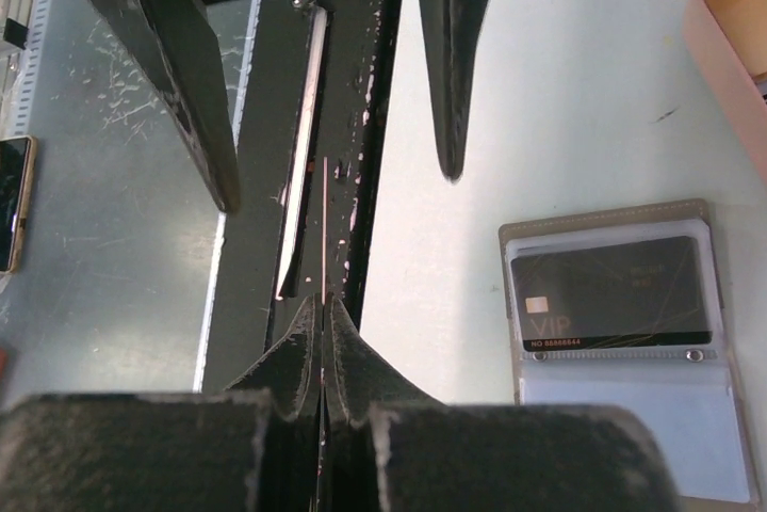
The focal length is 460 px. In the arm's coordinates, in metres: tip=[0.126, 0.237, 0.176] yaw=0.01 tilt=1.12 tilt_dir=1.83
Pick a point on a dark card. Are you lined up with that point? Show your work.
Dark card: pixel (607, 298)
Spot straight below the gripper: (443, 321)
Error right in the image ≈ 0.093 m
Error up in the image ≈ 0.011 m
Image right, in the arm's axes = (cos(yaw), sin(yaw)) = (cos(0.01), sin(0.01)) = (1.000, 0.010)
Image up, in the arm's axes = (-sin(yaw), cos(yaw)) = (-0.010, 1.000)
Move = error right * image right + error up * image up = 0.093 * (1.000, 0.010) + 0.011 * (-0.010, 1.000) = (0.093, 0.012) m
Goal = tip + move = (0.126, 0.237) + (0.093, 0.012) = (0.219, 0.249) m
Length of the move = sqrt(0.093^2 + 0.012^2) = 0.094 m
Lined up (within 0.02 m)? 0.094 >= 0.02, so no
